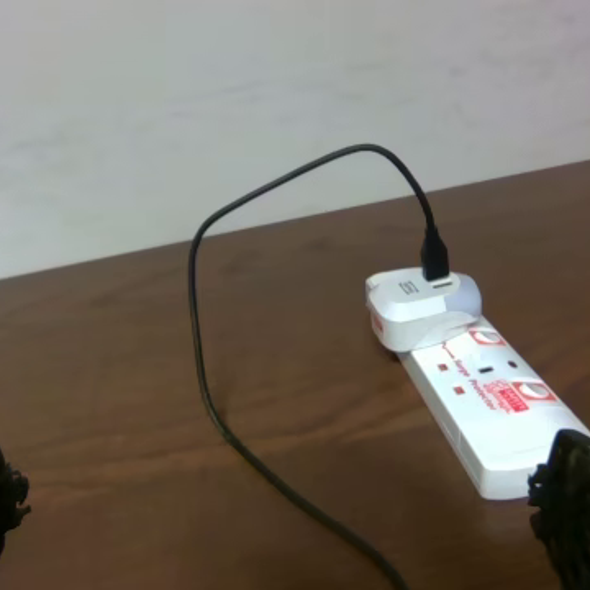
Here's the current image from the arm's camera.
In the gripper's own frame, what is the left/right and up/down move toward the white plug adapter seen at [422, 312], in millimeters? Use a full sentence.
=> Aligning the claw with the white plug adapter seen at [422, 312] in the gripper frame takes 96 mm right and 78 mm down.
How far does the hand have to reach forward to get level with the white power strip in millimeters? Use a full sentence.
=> Along the gripper's pointing direction, the white power strip lies ahead of the fingertips by 161 mm.
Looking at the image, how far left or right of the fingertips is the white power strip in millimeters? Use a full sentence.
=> Laterally, the white power strip lies away from the gripper tips by 126 mm right.
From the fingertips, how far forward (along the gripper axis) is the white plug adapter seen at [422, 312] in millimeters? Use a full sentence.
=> Depth-wise, along the approach, the white plug adapter seen at [422, 312] lies in front of the fingers by 227 mm.
